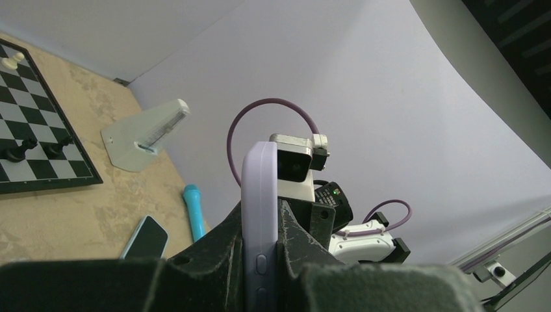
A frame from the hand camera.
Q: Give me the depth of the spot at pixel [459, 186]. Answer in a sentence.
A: From the look of it, the spot at pixel [459, 186] is 79.9 centimetres from the camera.
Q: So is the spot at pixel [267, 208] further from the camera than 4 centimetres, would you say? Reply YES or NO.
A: YES
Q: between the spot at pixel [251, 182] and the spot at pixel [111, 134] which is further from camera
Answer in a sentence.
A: Comparing how far the spot at pixel [251, 182] and the spot at pixel [111, 134] are from the camera, the farther is the spot at pixel [111, 134].
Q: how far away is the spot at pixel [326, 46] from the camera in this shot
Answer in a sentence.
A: Looking through the camera, the spot at pixel [326, 46] is about 87.7 centimetres away.
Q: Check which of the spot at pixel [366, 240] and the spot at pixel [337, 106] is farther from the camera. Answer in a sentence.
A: When the spot at pixel [366, 240] and the spot at pixel [337, 106] are compared by camera distance, the farther is the spot at pixel [337, 106].
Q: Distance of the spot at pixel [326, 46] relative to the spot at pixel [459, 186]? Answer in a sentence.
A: The direct distance between the spot at pixel [459, 186] and the spot at pixel [326, 46] works out to 57.7 centimetres.
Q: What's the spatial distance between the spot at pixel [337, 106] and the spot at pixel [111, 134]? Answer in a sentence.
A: The distance from the spot at pixel [337, 106] to the spot at pixel [111, 134] is 61.6 centimetres.
